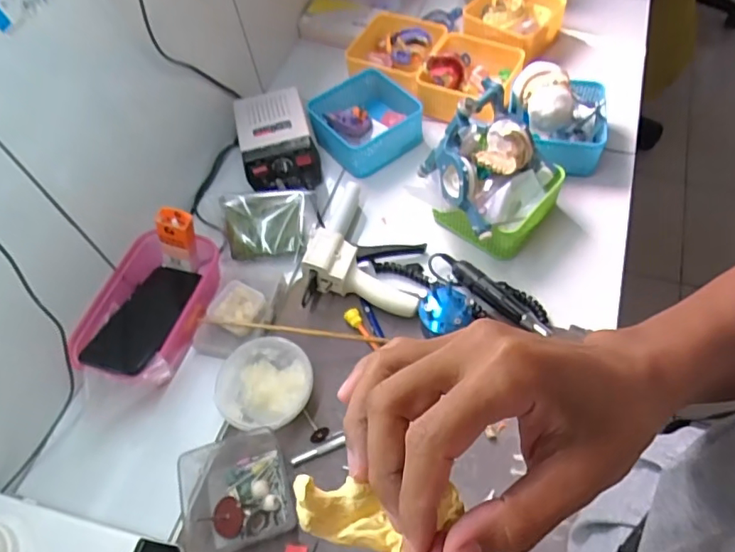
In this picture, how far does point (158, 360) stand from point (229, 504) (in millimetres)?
169

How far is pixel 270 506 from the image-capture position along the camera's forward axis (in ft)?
1.768

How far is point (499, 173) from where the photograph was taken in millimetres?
685

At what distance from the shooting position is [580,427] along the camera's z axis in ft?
0.660

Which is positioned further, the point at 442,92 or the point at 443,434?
the point at 442,92

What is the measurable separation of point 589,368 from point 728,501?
13.8 cm

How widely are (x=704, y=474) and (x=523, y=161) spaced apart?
0.452 m

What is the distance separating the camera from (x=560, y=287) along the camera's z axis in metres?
0.650

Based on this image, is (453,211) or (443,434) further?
(453,211)

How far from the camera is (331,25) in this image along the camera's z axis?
0.953 metres

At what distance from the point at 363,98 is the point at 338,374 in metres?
0.445

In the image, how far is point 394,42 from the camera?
0.865 meters

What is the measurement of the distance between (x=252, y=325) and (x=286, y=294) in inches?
3.44

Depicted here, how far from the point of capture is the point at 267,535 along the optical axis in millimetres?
524

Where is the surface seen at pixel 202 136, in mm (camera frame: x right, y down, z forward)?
(-236, -199, 772)

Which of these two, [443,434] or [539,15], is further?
[539,15]

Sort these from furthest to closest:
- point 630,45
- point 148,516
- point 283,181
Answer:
point 630,45, point 283,181, point 148,516

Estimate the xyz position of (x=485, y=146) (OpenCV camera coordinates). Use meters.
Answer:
(0.162, -0.178, 0.730)

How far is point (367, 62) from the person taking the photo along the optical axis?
84.8 centimetres

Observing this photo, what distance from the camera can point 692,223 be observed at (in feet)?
5.714

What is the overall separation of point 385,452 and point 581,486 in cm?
7.4

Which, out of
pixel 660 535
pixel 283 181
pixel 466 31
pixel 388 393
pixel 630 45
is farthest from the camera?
pixel 630 45

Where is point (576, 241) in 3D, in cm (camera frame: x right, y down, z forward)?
(27.2, -4.5, 68.9)
